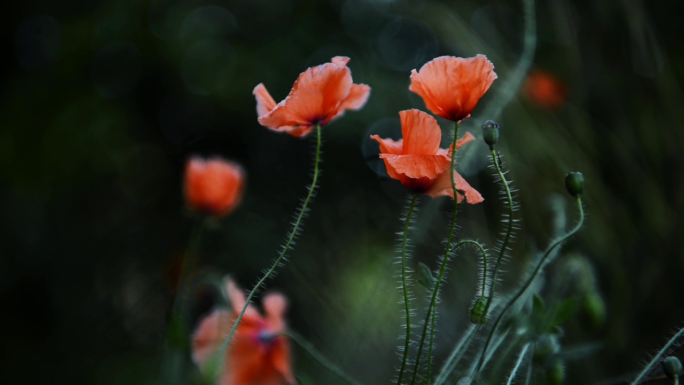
how far away is the hairy flower stem near column 284, row 248 from the camera in this shot
Roughly is fine. Use a full sentence. -> The depth at the hairy flower stem near column 284, row 248 is 0.44 meters.
Estimate the camera's range to the spot at pixel column 312, row 107. Roughly is fine. Use a full sentence. -> The z-distance from the camera to the spot at pixel column 312, row 107 is 0.51 meters.
Need depth of the spot at pixel column 443, row 186 from the camera. Roughly is fine. Use a full sentence. -> Along the camera's viewing axis, the spot at pixel column 443, row 186 is 0.48 meters out.
Camera distance of the spot at pixel column 466, row 69? Roughly is fine. Use a full sentence. -> The distance from the camera to the spot at pixel column 466, row 69 is 0.47 meters.
